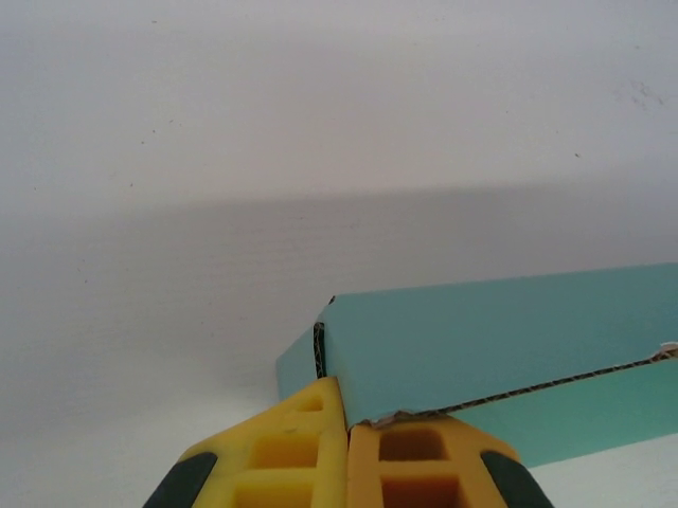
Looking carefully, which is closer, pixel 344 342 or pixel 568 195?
pixel 344 342

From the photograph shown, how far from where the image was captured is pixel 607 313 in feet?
0.290

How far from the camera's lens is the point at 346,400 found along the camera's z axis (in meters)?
0.069

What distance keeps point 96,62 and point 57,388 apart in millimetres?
158

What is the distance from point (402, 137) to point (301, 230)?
83 millimetres

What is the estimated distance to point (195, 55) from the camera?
0.223 m

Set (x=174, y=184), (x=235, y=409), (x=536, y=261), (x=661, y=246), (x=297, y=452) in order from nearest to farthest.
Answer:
(x=297, y=452), (x=235, y=409), (x=174, y=184), (x=536, y=261), (x=661, y=246)

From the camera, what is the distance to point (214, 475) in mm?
54

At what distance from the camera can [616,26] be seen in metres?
0.310

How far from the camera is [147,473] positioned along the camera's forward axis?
0.160 m

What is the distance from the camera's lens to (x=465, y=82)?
0.854ft

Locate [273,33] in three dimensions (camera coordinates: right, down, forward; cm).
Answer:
(-3.6, -12.8, 23.8)

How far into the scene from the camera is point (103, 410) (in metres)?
0.164

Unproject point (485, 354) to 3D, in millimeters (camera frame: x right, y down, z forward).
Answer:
(27, 18, 76)

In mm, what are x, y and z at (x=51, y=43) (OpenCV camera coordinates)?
(-143, -105, 206)

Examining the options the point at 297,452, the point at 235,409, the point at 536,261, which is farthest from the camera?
the point at 536,261

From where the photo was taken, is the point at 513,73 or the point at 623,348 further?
the point at 513,73

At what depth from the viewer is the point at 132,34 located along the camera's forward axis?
0.218 metres

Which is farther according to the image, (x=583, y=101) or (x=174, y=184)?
(x=583, y=101)

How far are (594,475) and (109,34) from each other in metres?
0.328

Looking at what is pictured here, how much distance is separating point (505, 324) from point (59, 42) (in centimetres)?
24.5

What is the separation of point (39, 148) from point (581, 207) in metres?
0.292

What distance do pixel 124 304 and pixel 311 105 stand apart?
140 mm
